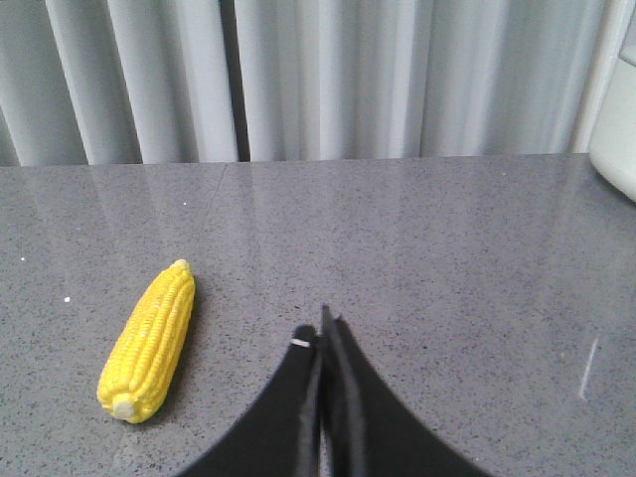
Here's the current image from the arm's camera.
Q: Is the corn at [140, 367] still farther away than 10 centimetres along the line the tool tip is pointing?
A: yes
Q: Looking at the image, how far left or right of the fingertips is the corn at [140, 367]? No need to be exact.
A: Something like 0.13 metres left.
